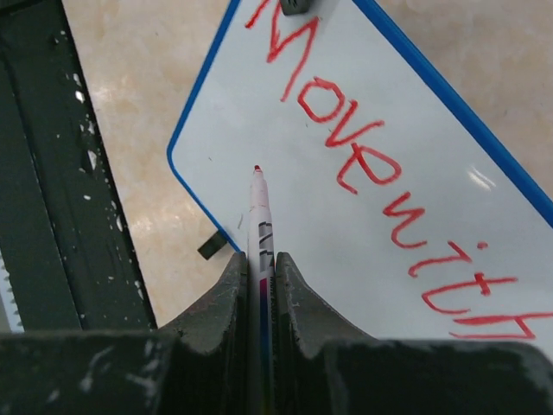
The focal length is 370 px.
The distance between the camera and the marker at pixel x=260, y=207 comes out to 6.1 in.
The distance between the camera and the spot at pixel x=293, y=275 comes out to 4.4 in.
The distance between the camera and the spot at pixel x=548, y=220 comes out to 6.2 in.
The distance between the camera and the spot at pixel x=315, y=156 comes out to 8.9 in.
The distance between the camera and the spot at pixel x=49, y=232 comes out to 13.5 in.
The distance between the camera and the spot at pixel x=304, y=327 comes out to 3.0 in.
Between the spot at pixel x=402, y=194 and the spot at pixel x=235, y=153, the greater distance from the camera belongs to the spot at pixel x=235, y=153.
A string stretched from the marker at pixel x=260, y=207 to the spot at pixel x=315, y=156 would measure 3.3 in.
